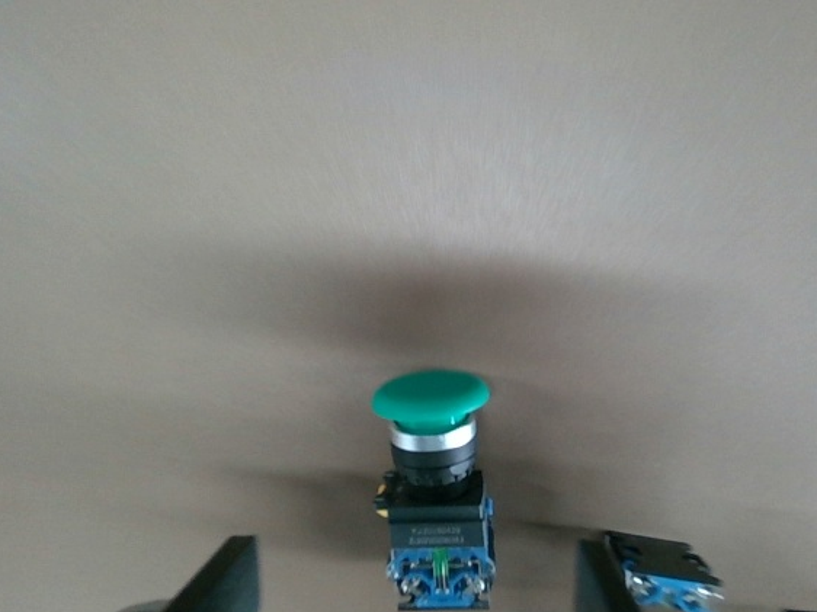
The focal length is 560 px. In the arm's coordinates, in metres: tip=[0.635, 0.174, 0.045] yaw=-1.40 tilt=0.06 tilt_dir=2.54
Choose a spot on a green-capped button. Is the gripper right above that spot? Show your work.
Green-capped button: pixel (432, 473)
Spot straight below the gripper: (429, 521)
Error right in the image ≈ 0.001 m
Error up in the image ≈ 0.016 m
Image right, in the arm's axes = (cos(yaw), sin(yaw)) = (cos(-1.40), sin(-1.40)) = (0.170, -0.985)
Image up, in the arm's axes = (-sin(yaw), cos(yaw)) = (0.985, 0.170)
Move = error right × image right + error up × image up = 0.001 × (0.170, -0.985) + 0.016 × (0.985, 0.170) = (0.016, 0.002) m
Goal = tip + move = (0.635, 0.174) + (0.016, 0.002) = (0.651, 0.176) m
Length of the move = √(0.016² + 0.002²) = 0.016 m
Lined up (within 0.02 m)? 0.016 < 0.02, so yes
